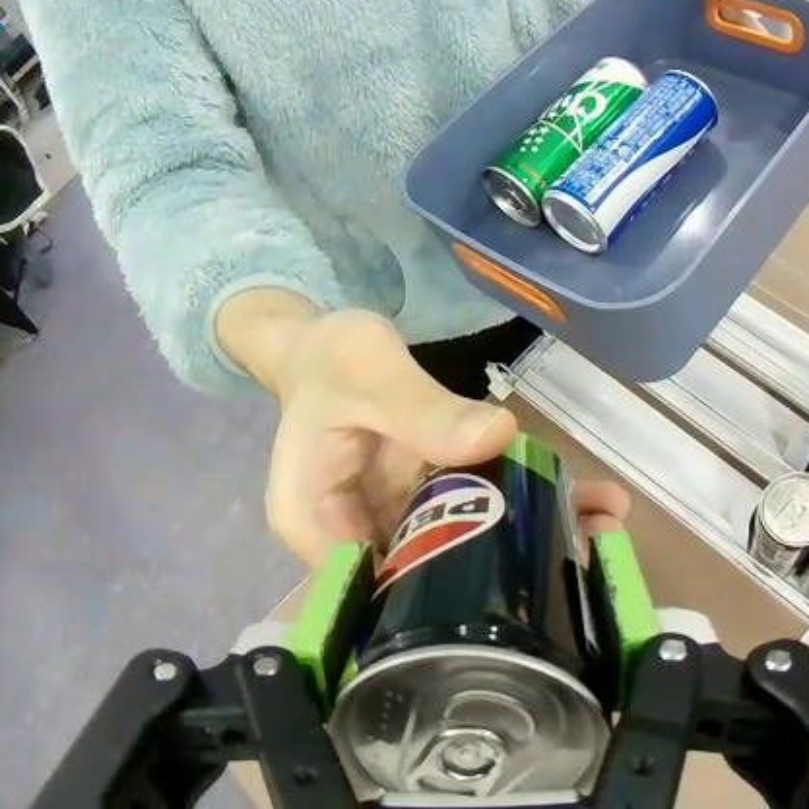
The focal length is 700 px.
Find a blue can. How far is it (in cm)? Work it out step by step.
Pixel: (619, 171)
Opposite edges: (606, 133), (659, 185)
Size in pixels = √((659 − 606)² + (185 − 133)²) = 74 px
Physical size ≈ 4.7 cm
Distance from the camera = focal length × physical size ÷ size in pixels = 700 × 4.7 ÷ 74 = 44.5 cm
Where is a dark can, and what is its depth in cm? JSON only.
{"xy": [468, 699], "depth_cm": 10.0}
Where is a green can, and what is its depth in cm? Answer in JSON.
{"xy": [606, 92], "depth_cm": 44.3}
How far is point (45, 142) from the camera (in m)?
2.992
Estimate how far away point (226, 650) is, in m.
1.513
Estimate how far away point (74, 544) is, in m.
1.751
